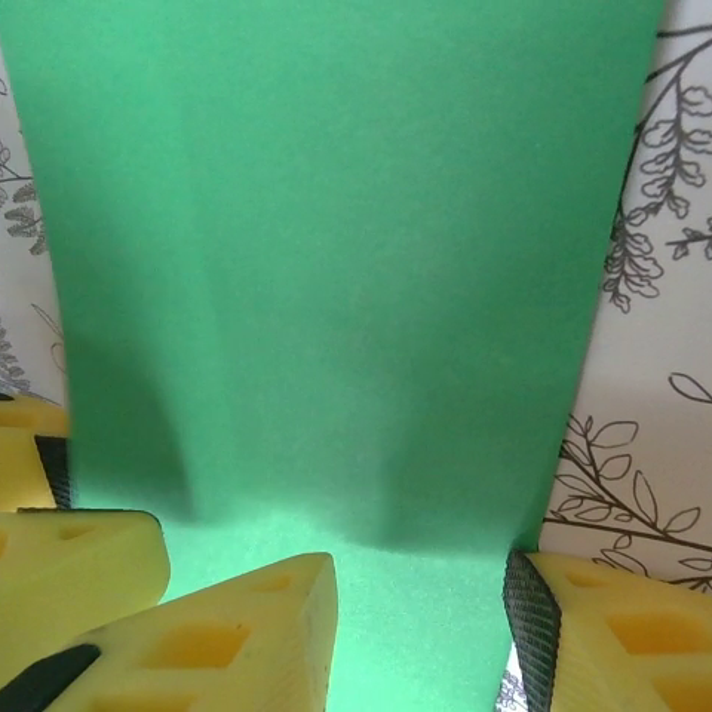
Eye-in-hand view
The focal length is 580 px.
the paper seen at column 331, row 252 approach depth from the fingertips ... 1.0 centimeters
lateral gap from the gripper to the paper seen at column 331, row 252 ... 1.4 centimeters to the left
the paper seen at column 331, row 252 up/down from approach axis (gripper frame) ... 5.0 centimeters up
